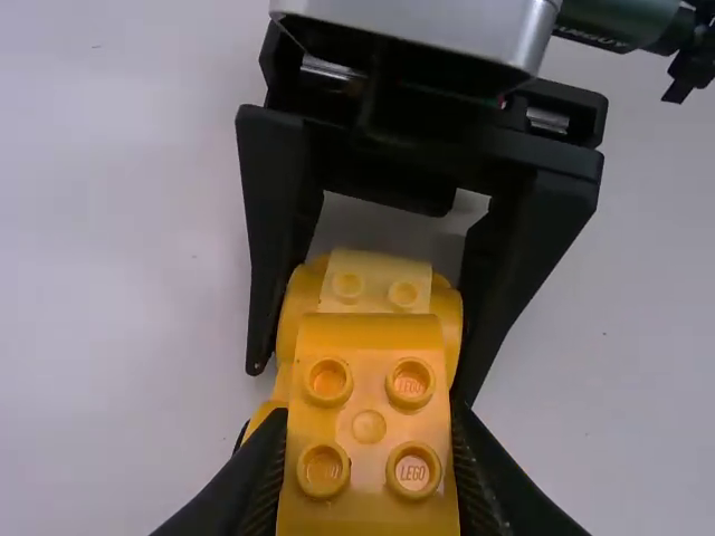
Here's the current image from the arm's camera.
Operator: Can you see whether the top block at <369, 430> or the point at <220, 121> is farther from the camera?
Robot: point at <220, 121>
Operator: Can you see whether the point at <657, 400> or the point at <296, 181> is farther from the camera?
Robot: point at <657, 400>
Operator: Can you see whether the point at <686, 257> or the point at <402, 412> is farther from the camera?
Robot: point at <686, 257>
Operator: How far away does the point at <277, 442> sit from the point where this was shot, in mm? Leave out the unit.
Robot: 76
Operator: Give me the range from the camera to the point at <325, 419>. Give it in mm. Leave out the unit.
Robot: 84
